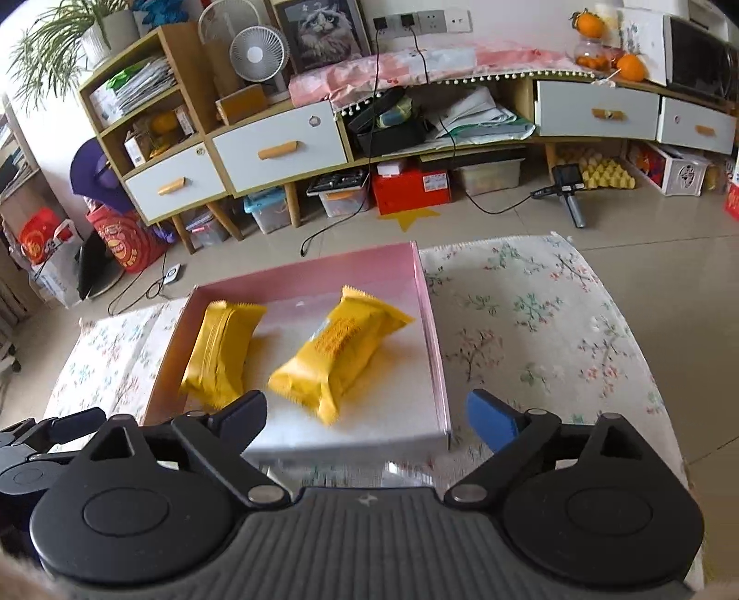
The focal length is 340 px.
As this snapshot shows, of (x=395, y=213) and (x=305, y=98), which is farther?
(x=395, y=213)

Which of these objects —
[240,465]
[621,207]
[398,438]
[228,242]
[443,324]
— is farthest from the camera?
[228,242]

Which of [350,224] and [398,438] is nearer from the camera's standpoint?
[398,438]

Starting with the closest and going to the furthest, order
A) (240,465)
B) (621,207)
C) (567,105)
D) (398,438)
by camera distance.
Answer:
(240,465) → (398,438) → (567,105) → (621,207)

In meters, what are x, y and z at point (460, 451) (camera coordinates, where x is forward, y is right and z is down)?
(0.230, 0.068, 0.100)

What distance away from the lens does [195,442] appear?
72mm

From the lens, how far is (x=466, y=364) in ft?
0.909

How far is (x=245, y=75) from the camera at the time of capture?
816mm

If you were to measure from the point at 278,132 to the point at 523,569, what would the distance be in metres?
1.018

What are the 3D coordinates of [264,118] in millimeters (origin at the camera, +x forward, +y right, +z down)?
(816, -282, -542)

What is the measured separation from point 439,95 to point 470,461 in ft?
3.235

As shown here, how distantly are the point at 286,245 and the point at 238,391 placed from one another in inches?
33.36

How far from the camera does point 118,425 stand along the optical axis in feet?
0.231

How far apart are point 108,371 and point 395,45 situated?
115.7cm

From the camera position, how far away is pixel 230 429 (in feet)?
0.327

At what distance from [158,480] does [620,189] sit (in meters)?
1.348

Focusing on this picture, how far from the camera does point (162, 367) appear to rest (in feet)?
0.947

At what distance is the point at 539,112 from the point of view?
0.751 meters

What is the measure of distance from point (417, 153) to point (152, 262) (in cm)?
114.1

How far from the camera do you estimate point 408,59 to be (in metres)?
0.743

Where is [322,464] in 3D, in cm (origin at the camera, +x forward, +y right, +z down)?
(23.3, -3.2, 11.0)

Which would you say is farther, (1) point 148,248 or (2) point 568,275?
(1) point 148,248

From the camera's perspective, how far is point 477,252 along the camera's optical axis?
367 millimetres
